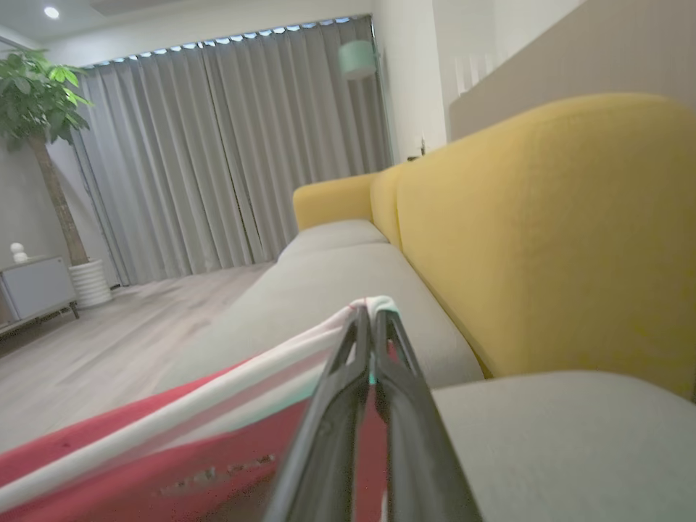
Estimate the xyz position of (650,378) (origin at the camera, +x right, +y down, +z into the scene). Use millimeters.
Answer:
(463, 179, 497)

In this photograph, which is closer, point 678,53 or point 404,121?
point 678,53

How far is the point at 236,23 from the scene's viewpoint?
330.8cm

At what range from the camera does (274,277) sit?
3.828 feet

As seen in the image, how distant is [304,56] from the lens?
3450mm

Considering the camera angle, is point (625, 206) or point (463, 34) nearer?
point (625, 206)

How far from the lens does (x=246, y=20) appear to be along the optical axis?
330.3cm

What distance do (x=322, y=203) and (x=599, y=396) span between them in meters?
2.63

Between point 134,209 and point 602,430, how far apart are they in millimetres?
4164

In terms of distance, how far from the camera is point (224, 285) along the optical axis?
9.813 feet

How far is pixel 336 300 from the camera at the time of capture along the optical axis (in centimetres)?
79.8

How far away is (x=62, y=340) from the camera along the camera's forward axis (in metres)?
2.25

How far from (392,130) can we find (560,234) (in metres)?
3.07

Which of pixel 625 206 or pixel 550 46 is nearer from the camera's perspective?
pixel 625 206

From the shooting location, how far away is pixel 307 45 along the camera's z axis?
11.269 feet

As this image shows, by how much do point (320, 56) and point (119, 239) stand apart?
2.65 meters

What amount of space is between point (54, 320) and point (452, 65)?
3.28 metres

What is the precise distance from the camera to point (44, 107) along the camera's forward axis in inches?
109.65

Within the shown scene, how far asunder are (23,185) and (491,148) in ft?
12.00

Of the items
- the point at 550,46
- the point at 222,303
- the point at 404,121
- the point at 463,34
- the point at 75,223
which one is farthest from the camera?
the point at 75,223

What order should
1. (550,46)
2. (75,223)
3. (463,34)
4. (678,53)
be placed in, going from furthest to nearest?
(75,223) → (463,34) → (550,46) → (678,53)

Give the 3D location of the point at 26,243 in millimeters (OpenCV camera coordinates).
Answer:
(-2458, -129, 2807)

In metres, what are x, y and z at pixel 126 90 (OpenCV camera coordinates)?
(-2.039, -1.570, 3.478)
